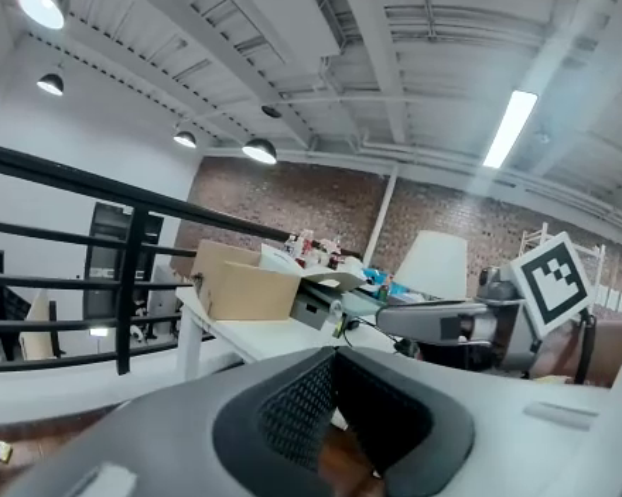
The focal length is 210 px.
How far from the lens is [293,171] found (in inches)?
166.38

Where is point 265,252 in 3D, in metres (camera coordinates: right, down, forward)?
(-0.171, 0.013, 0.786)

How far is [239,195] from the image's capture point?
15.985 feet

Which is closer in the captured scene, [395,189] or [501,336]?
[501,336]

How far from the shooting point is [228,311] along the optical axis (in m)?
0.462

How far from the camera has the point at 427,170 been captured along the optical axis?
296.2 centimetres

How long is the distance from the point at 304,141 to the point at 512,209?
3757 mm

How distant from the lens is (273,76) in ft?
8.341

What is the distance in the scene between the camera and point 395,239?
3120 mm

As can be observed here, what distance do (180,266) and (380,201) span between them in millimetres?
5649

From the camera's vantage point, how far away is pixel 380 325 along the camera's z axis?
0.186 metres

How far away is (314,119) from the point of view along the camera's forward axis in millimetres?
3439

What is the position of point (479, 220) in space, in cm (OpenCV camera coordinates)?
(245.3, -40.3, 254.1)

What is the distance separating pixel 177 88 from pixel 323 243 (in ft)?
13.746

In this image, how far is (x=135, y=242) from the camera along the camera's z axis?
2.499 feet

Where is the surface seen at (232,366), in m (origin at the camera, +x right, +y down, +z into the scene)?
(-0.563, 0.829, 1.360)

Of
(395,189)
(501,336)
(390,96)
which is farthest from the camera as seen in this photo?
(395,189)

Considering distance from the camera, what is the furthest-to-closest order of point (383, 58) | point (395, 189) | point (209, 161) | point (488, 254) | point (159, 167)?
point (209, 161) → point (159, 167) → point (395, 189) → point (488, 254) → point (383, 58)

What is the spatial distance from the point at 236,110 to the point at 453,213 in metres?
4.400

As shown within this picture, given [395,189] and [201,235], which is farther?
[201,235]

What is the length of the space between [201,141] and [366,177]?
4.962 meters

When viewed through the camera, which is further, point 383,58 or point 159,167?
point 159,167

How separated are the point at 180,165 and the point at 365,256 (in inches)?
215.18
